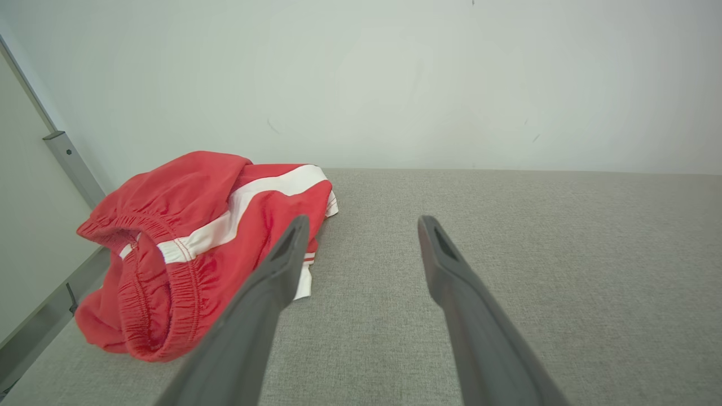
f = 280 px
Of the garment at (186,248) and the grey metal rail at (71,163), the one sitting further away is the grey metal rail.
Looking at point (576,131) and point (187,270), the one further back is point (576,131).
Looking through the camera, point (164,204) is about 240 millimetres away.
